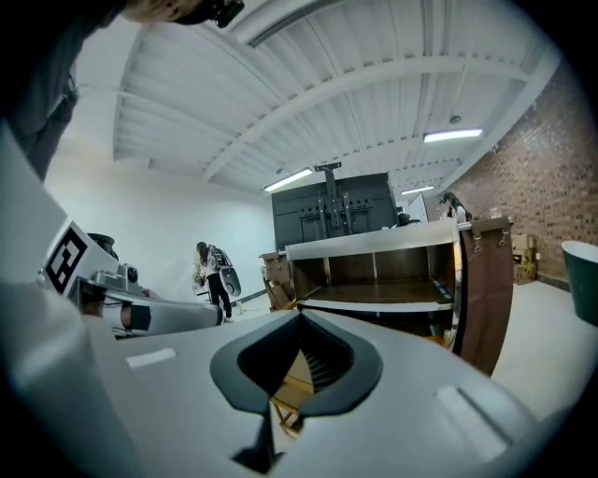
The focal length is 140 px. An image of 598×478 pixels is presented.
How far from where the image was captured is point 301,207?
129.7 centimetres

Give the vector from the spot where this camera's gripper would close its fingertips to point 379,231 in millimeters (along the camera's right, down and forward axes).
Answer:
(296, -80, 371)

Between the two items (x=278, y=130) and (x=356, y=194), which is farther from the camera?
(x=278, y=130)

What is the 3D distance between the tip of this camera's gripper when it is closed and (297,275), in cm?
67.6

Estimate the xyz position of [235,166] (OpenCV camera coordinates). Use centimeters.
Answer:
(-126.6, -142.5, 244.8)

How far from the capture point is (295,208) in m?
1.316

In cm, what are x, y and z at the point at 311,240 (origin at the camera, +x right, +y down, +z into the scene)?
(9.7, 1.0, 125.4)

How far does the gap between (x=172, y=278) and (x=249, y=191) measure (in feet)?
8.060

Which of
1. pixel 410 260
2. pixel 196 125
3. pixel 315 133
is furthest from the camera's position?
pixel 315 133

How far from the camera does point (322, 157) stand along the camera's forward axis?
8.563ft

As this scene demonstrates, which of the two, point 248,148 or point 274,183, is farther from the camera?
point 274,183

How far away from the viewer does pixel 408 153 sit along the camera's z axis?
8.118ft

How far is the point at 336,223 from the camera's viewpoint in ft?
3.751

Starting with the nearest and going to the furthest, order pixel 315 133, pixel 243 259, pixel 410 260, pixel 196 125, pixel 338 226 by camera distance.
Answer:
pixel 410 260, pixel 338 226, pixel 196 125, pixel 315 133, pixel 243 259

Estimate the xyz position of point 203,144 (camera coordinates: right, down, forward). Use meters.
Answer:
(-1.498, -1.465, 1.676)

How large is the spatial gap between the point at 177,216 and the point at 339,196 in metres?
2.517

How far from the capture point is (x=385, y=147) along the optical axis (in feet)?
7.524

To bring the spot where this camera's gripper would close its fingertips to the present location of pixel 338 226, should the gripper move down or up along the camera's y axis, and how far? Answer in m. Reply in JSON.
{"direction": "up", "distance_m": 0.161}

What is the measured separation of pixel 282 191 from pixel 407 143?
111.89 inches

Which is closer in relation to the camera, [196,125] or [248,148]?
[196,125]

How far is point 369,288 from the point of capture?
2.481ft

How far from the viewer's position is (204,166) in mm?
2181

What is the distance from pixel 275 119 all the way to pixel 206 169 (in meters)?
1.715

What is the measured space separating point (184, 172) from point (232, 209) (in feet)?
3.932

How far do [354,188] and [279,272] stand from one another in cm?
98.0

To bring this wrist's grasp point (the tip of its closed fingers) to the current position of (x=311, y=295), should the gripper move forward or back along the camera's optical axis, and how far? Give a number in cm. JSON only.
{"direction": "forward", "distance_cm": 68.4}

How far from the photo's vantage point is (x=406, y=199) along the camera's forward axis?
434.5 centimetres
